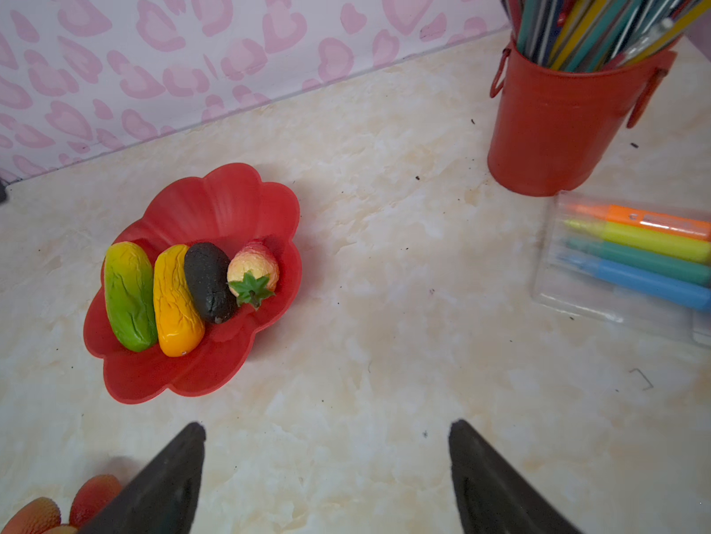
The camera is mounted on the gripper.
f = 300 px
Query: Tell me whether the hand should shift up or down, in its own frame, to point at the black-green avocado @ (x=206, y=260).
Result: down
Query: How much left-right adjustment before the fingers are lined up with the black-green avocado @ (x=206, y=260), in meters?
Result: 0.116 m to the left
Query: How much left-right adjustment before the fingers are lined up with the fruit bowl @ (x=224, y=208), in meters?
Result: 0.120 m to the left
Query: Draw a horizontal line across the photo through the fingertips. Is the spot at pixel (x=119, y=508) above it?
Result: no
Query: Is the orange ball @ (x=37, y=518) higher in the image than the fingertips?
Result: no
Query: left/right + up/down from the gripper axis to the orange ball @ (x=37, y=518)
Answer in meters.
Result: 0.216 m to the left, then 0.173 m down
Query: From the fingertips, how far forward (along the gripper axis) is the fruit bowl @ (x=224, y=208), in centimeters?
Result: 30.4 cm
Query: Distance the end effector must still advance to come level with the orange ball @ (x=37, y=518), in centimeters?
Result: 6.3 cm
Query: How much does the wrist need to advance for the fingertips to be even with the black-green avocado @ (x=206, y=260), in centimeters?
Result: 21.6 cm
